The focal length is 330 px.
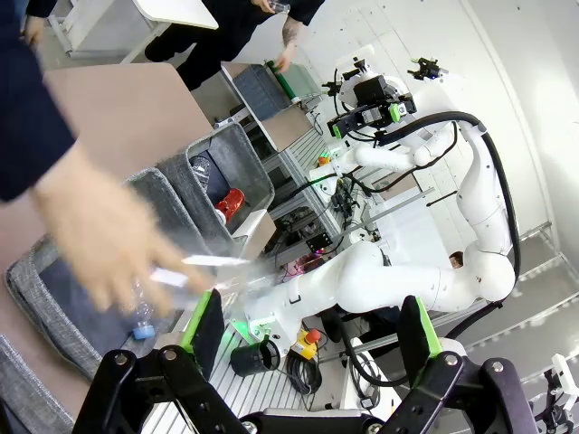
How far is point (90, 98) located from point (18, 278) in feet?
1.395

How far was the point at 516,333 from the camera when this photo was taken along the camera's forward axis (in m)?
2.286

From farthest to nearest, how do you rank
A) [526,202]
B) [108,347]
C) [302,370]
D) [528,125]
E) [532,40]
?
1. [526,202]
2. [528,125]
3. [532,40]
4. [302,370]
5. [108,347]

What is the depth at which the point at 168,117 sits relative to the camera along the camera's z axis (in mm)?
751

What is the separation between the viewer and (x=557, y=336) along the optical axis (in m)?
1.948

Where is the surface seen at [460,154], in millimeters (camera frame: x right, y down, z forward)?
(1690, -667, 2887)

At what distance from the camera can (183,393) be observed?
0.080 meters

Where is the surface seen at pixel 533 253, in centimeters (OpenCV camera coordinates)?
(262.1, 34.2, 283.1)

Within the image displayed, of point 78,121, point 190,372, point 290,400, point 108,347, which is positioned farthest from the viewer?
point 290,400

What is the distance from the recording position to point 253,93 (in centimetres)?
170.5

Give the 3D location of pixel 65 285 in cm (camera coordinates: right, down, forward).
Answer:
(-31.3, 8.9, 37.8)

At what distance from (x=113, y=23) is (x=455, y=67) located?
9.387ft

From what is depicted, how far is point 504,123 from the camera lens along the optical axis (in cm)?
263.4

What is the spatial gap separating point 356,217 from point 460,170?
1.582 meters

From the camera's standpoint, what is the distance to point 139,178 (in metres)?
0.479

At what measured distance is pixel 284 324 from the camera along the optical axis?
0.863 metres

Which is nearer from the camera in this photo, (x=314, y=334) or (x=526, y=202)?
(x=314, y=334)

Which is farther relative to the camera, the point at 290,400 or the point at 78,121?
the point at 290,400

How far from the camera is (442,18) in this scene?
2.378 metres

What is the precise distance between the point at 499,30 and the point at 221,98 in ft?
8.752

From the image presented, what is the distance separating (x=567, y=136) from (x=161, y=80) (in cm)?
275.4

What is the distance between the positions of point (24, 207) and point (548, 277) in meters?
3.656

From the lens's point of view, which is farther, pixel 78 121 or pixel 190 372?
pixel 78 121
